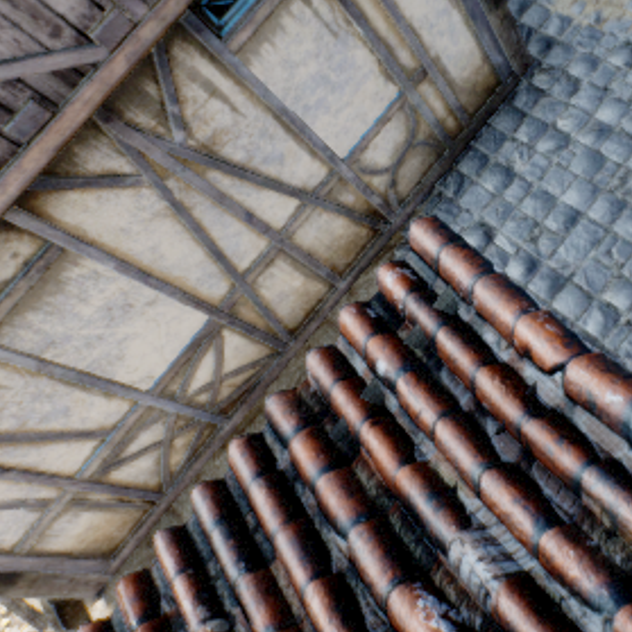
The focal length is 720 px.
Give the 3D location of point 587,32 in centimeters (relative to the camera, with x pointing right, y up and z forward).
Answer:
(239, 249, 583)

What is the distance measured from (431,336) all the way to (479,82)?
427 centimetres

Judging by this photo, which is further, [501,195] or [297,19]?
[501,195]

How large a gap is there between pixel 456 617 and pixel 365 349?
33.6 inches

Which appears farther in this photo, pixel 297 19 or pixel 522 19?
pixel 522 19

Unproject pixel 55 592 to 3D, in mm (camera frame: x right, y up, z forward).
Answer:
(-1925, -2068, 6347)

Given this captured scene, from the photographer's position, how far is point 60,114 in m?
3.69

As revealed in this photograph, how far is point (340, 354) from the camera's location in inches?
98.4

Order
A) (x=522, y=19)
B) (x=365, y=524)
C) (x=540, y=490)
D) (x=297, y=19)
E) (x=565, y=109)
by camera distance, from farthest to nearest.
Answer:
(x=522, y=19), (x=565, y=109), (x=297, y=19), (x=365, y=524), (x=540, y=490)

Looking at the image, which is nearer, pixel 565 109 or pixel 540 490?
pixel 540 490

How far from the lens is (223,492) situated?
98.7 inches

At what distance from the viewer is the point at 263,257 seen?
5494 mm

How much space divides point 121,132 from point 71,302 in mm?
1161

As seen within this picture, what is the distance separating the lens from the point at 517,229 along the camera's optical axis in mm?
5629

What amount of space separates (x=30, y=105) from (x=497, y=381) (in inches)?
108

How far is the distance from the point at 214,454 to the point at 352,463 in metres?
4.51

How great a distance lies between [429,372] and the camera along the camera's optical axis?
2104 mm

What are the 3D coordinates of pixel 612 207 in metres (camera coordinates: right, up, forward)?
(2.29, 0.84, 5.25)

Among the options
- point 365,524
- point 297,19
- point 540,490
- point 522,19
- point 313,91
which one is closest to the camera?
point 540,490

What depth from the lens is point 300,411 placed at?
2412mm

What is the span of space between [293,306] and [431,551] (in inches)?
169

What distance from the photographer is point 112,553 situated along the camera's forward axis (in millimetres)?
6543

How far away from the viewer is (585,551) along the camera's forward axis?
4.90ft
